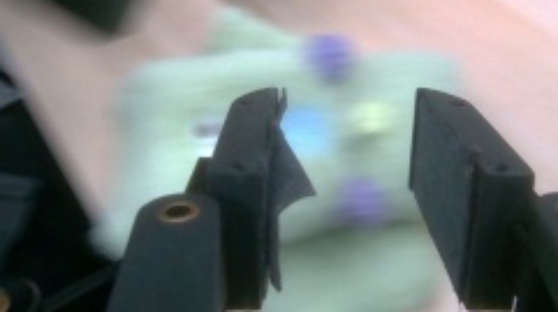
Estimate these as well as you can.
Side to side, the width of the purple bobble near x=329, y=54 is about 15 millimetres.
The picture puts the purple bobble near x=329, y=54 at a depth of 157 millimetres.
